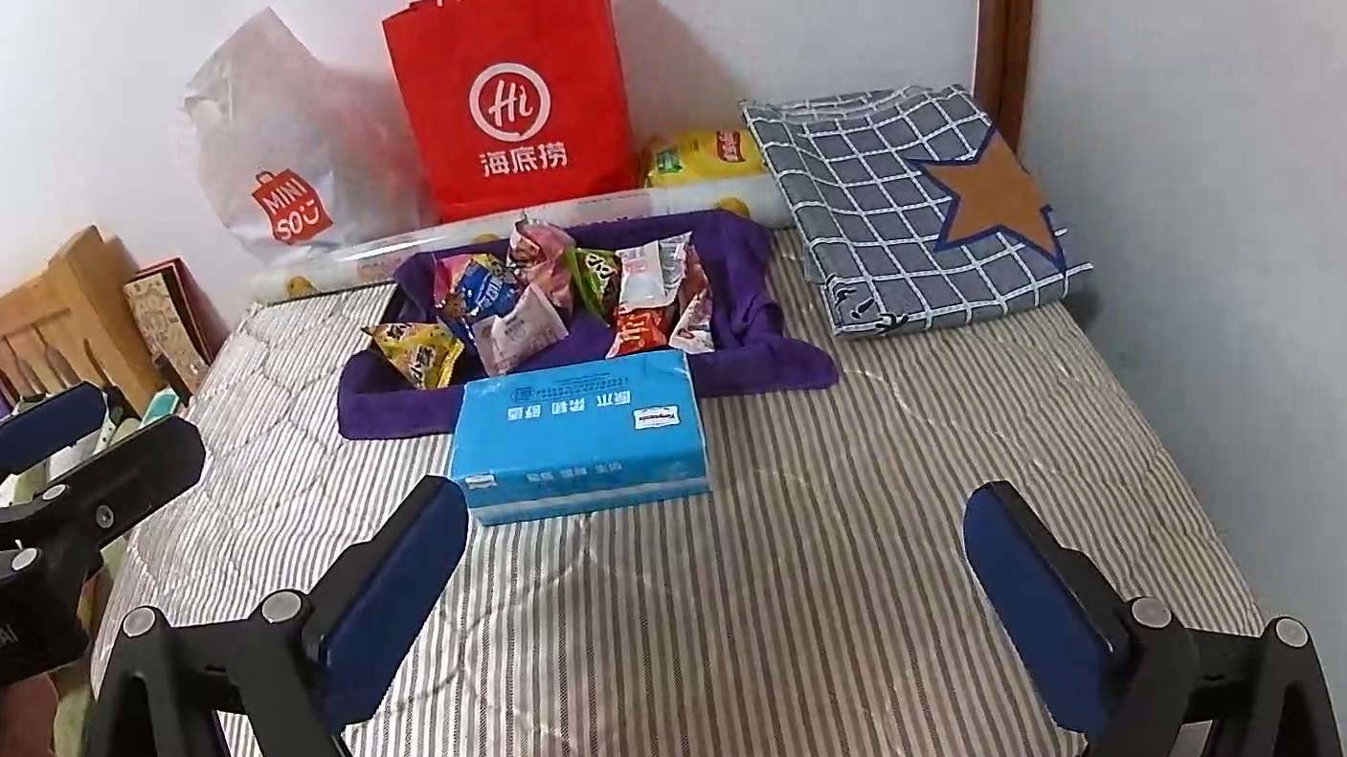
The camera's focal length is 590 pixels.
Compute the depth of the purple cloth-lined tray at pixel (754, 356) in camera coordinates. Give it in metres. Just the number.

0.415

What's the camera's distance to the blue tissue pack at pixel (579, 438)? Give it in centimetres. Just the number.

33.4

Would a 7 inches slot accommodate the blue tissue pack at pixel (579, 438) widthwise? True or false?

True.

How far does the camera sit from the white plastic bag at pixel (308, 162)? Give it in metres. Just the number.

0.494

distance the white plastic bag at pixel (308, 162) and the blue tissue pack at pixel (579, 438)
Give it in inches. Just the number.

17.5

